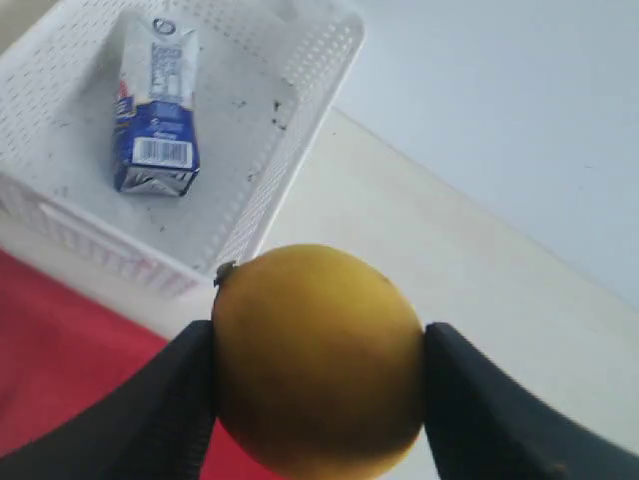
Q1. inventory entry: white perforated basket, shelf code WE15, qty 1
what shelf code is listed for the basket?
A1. the shelf code listed is WE15.

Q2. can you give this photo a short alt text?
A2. gripper holding a round yellow-orange object near a white basket

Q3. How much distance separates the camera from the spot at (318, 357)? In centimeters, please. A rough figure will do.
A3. 10

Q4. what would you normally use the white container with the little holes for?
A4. holding or storing things

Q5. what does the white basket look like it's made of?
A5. plastic

